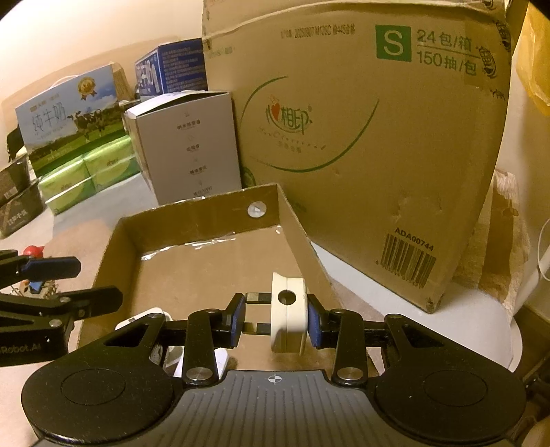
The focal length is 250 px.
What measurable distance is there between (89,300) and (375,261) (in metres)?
0.255

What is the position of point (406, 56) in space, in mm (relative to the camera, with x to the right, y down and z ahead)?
(94, -128, 129)

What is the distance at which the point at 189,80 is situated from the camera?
1.219 feet

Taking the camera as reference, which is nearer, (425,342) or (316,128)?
(425,342)

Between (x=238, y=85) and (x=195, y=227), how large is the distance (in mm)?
195

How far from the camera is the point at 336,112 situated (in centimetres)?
20.4

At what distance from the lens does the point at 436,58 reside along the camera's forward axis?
0.372 ft

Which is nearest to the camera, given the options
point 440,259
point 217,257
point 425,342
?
point 425,342

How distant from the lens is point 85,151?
0.486 meters

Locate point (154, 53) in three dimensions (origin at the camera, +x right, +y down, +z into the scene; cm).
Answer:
(-20.3, -31.7, 32.4)

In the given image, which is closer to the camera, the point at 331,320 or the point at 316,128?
the point at 331,320

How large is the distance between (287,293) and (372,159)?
144 mm

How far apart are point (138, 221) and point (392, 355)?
31.2 centimetres

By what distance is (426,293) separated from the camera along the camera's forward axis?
21.8 centimetres

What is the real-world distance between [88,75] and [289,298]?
0.660 meters

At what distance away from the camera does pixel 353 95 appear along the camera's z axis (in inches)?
7.13

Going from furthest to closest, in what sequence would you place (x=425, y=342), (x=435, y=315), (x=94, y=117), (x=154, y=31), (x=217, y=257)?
(x=154, y=31)
(x=94, y=117)
(x=217, y=257)
(x=435, y=315)
(x=425, y=342)

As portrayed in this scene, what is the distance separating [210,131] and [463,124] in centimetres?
29.3

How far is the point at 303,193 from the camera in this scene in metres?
0.294

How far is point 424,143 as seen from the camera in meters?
0.156

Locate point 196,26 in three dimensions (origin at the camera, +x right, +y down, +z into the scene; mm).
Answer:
(-498, -1373, 1196)

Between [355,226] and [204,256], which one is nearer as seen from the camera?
[355,226]

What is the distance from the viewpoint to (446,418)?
0.114ft
